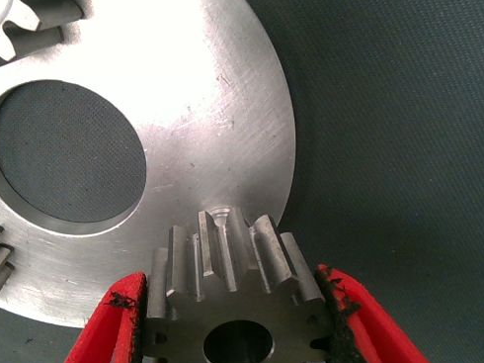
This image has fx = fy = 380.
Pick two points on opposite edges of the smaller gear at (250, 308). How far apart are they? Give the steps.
Physical size ≈ 3.8 cm
Opposite edges: (148, 305), (325, 311)
Apparent size = √((325 - 148)² + (311 - 305)²) = 177 px
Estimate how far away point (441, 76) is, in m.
0.10
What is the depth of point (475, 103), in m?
0.11
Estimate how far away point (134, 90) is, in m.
0.10
